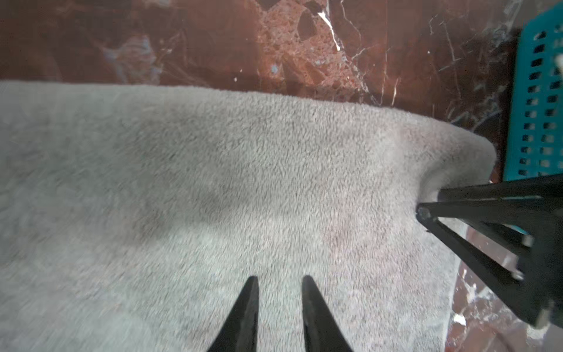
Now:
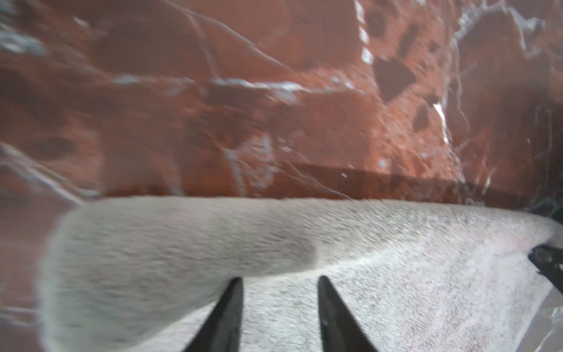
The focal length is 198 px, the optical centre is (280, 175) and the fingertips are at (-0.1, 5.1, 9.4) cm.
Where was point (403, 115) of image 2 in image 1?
[288, 22]
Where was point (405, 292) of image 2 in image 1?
[317, 194]
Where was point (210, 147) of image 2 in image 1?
[88, 47]
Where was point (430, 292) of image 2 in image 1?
[346, 196]
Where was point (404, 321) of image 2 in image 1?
[324, 227]
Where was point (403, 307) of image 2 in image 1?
[319, 211]
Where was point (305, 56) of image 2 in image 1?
out of view
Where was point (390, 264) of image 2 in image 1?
[289, 156]
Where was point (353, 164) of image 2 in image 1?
[244, 69]
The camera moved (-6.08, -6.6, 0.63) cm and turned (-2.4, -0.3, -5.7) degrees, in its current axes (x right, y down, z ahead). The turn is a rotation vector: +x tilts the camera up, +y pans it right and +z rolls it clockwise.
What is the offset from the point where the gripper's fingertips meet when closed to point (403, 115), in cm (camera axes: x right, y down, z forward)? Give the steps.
Same point in image 1: (288, 22)
Lens distortion: small
Corrected for the turn = (288, 22) rotated by (2.4, 0.3, 5.7) degrees = (305, 10)
Shift in y = 10 - 115 = -105 px
Pixels from centre = 10 - 175 = -165 px
Depth = (focal length * move down - pixels from centre * move ahead) / shift = (198 * (-6.6) - (-165) * 0.63) / (-105) = (-1306.8 - (-103.95)) / (-105) = -1202.85 / (-105) = 11.5 cm
Right of the camera ~ 7.2 cm
Down from the camera ~ -3.2 cm
From the fingertips = (right, down, depth) - fingertips = (7.2, -3.2, 11.5) - (-0.1, 5.1, 9.4) = (7.3, -8.3, 2.1) cm
Between the fingers? no
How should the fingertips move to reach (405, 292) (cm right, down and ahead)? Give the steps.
Same point in image 1: (317, 194)
Lens distortion: small
Corrected for the turn = (317, 194) rotated by (2.4, 0.3, 5.7) degrees = (316, 189)
Shift in y = 189 - 292 = -103 px
Pixels from centre = 189 - 175 = 14 px
Depth = (focal length * move down - pixels from centre * move ahead) / shift = (198 * (-6.6) - 14 * 0.63) / (-103) = (-1306.8 - 8.82) / (-103) = -1315.62 / (-103) = 12.8 cm
Right of the camera ~ 8.1 cm
Down from the camera ~ 7.1 cm
From the fingertips = (right, down, depth) - fingertips = (8.1, 7.1, 12.8) - (-0.1, 5.1, 9.4) = (8.2, 2.0, 3.4) cm
Between the fingers? no
